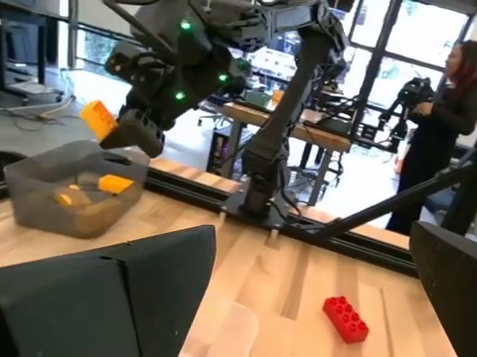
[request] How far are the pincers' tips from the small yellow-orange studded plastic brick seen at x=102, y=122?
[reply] around 34.5 centimetres
